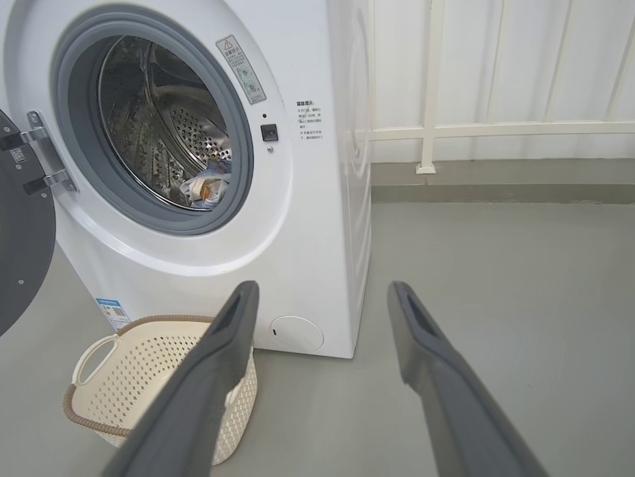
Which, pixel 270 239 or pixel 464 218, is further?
pixel 464 218

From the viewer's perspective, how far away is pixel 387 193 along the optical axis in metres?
1.166

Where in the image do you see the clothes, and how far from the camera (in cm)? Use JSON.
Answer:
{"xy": [207, 189], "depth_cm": 58.8}

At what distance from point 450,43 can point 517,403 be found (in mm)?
987

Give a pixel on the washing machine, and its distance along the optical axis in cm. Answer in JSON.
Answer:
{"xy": [313, 252], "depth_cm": 48.8}

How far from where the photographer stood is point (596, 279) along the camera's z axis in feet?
2.456

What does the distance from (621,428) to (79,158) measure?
92.8cm

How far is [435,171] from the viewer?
120.4 cm

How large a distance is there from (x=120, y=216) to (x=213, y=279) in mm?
197

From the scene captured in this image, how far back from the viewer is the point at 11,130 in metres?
0.447

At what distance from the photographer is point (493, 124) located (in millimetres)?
1085

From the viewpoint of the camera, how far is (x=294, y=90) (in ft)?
1.212

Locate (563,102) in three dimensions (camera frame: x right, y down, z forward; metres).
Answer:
(0.783, -0.434, 1.029)

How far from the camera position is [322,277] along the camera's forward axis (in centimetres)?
51.2

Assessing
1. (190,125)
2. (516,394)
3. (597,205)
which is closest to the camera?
(516,394)

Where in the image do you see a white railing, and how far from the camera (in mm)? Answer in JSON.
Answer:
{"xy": [550, 125], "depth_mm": 1047}

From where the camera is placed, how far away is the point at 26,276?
0.488 metres

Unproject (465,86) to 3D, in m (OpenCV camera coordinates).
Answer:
(0.479, -0.493, 1.054)

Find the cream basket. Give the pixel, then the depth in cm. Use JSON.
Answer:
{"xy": [154, 370], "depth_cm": 63.3}

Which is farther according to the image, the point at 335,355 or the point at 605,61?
the point at 605,61

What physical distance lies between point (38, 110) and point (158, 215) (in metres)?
0.230
